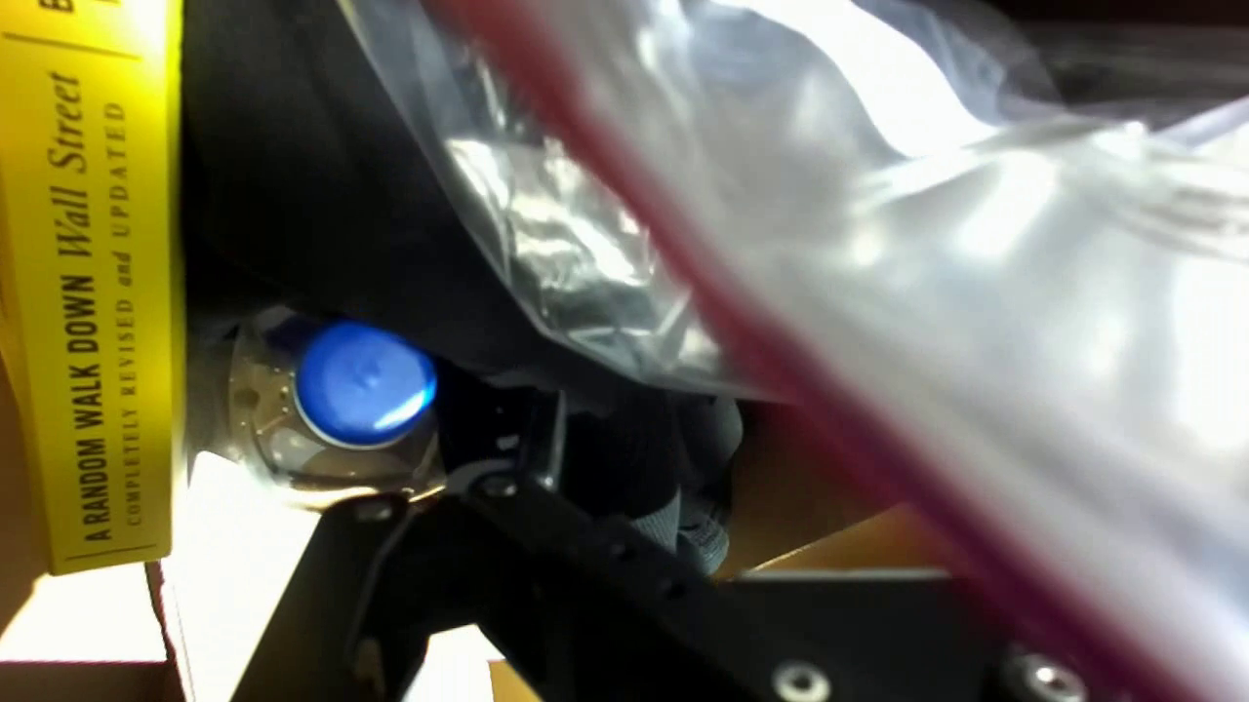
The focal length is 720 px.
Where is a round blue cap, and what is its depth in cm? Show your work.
Pixel: (366, 383)
Opposite edges: (306, 350), (415, 423)
Size in the image = √((415 − 306)² + (423 − 350)²) = 131 px
Actual size ≈ 3.0 cm
Depth = focal length × actual size / size in the image = 720 × 3.0 / 131 = 16.5 cm
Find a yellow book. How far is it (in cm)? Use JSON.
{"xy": [89, 50], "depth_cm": 13.4}
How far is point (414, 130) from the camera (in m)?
0.154
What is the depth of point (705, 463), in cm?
25.0
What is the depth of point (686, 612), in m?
0.081
